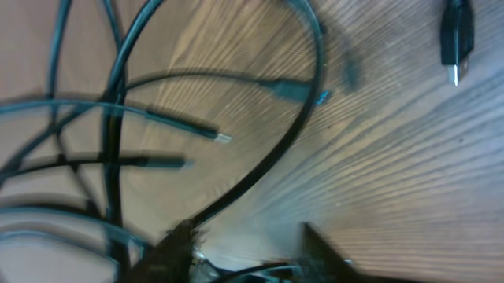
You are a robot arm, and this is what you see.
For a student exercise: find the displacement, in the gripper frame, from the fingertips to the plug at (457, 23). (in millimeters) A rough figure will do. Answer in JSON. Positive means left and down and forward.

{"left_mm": -103, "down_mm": -71, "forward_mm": 67}

